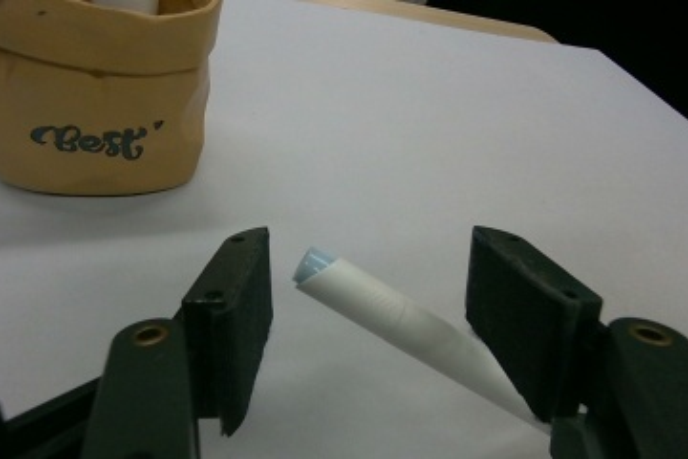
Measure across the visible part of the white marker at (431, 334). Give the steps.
Physical size ≈ 1.0 cm
Opposite edges: (417, 359), (440, 319)
Size in pixels = √((440 - 417)² + (359 - 319)²) = 46 px
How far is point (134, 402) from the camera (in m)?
0.051
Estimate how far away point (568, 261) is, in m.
0.241
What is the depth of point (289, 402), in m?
0.139
